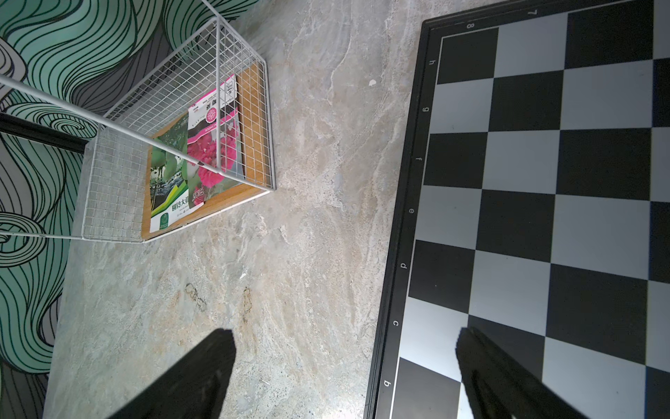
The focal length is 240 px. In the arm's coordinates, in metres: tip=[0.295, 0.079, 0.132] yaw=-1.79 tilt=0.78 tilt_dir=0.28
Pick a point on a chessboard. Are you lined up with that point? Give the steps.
Chessboard: at (526, 163)
Where the gripper would land if lowered vertically: (395, 302)
Offset right in the image ≈ 0.092 m
Offset up in the image ≈ 0.090 m
Image right, in the arm's axes = (cos(yaw), sin(yaw)) = (cos(-1.79), sin(-1.79)) = (-0.217, -0.976)
Image up, in the arm's axes = (-sin(yaw), cos(yaw)) = (0.976, -0.217)
Move = offset right * image right + offset up * image up = 0.092 * (-0.217, -0.976) + 0.090 * (0.976, -0.217) = (0.068, -0.109) m
New position = tip + move = (0.295, 0.079) + (0.068, -0.109) = (0.363, -0.030) m
Length of the move = sqrt(0.068^2 + (-0.109)^2) = 0.128 m
Lined up (within 0.02 m)? 0.128 >= 0.02, so no
